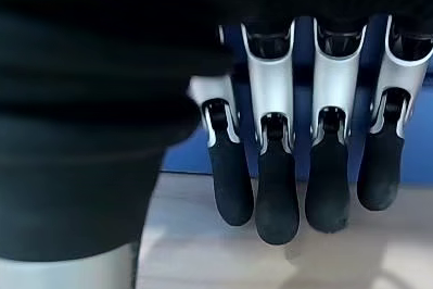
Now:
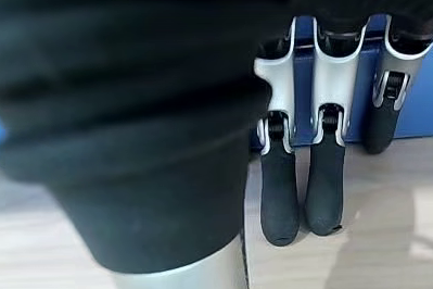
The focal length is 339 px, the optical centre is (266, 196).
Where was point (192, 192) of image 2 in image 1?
on the gripper
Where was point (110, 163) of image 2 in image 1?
on the gripper
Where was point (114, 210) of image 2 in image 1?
on the gripper
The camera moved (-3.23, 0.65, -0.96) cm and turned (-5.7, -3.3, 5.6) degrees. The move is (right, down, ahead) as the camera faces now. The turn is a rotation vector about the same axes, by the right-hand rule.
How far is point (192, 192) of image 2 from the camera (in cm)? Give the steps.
Same point in image 1: it moves with the camera, so can't triangulate
Depth: about 6.2 cm
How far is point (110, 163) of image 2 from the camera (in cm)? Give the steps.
Same point in image 1: it moves with the camera, so can't triangulate
Depth: about 5.4 cm
